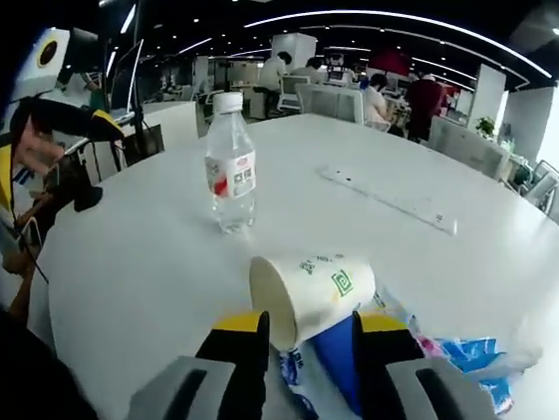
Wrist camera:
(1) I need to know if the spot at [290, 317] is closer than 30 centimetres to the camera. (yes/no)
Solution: Yes.
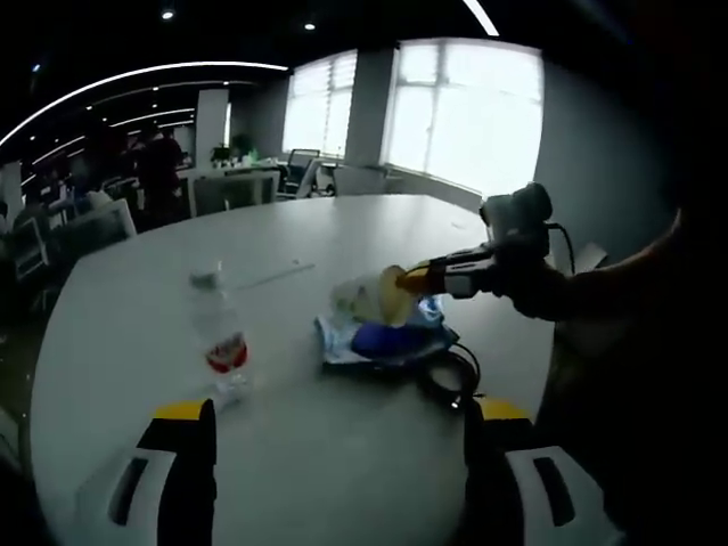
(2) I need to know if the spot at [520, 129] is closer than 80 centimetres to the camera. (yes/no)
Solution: No.
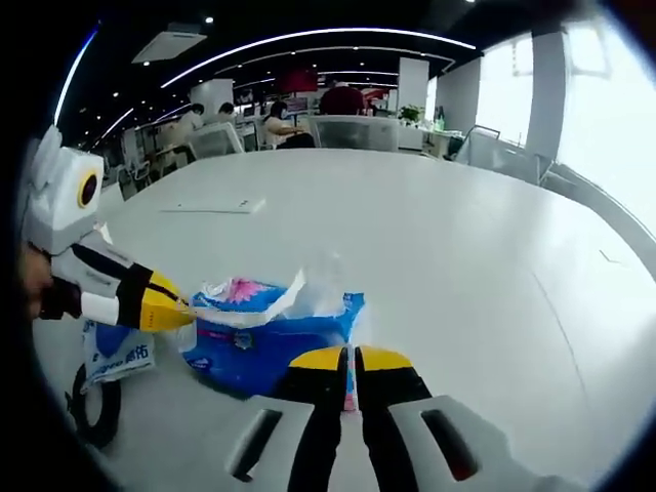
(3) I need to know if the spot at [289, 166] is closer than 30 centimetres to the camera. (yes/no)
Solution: No.
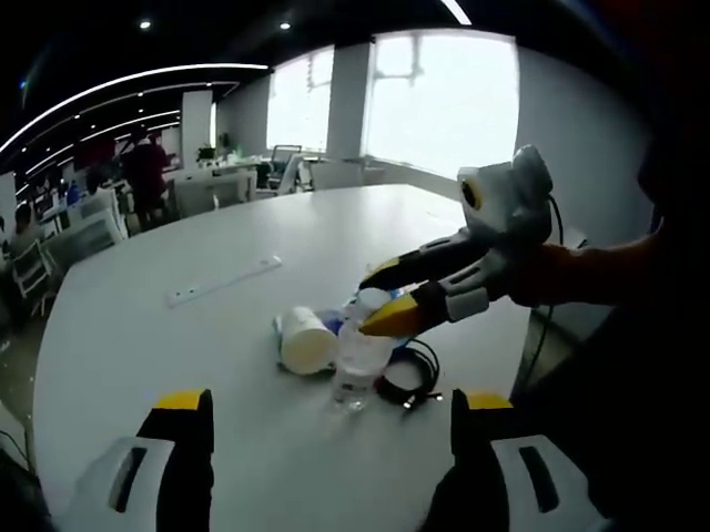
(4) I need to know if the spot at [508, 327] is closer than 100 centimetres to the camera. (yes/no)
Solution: Yes.
